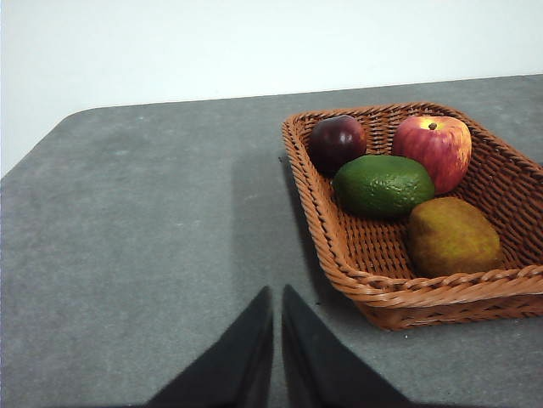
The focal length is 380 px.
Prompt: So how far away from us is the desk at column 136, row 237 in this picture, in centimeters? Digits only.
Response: 35.5

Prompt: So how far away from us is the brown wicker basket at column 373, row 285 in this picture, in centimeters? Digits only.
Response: 20.8

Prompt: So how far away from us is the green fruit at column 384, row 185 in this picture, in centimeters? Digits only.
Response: 31.5

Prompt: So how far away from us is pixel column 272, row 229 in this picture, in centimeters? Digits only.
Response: 35.8

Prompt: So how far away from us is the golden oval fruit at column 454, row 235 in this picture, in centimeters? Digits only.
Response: 25.5

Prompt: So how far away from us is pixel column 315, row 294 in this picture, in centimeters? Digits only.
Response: 28.5

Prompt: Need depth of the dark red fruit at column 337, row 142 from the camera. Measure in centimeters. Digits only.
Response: 38.6

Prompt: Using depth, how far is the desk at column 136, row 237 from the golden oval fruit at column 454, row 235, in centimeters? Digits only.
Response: 26.6

